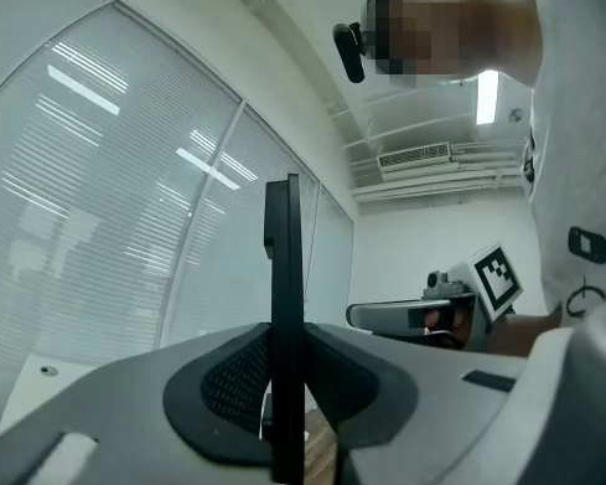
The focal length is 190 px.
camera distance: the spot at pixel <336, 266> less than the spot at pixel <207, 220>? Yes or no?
No.

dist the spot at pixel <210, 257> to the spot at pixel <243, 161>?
About 62.5 cm, straight-line.

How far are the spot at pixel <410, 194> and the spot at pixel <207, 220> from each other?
That's roughly 243.9 cm.

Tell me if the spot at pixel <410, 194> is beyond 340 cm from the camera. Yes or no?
No.

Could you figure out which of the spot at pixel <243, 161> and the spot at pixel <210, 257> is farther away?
The spot at pixel <243, 161> is deeper.

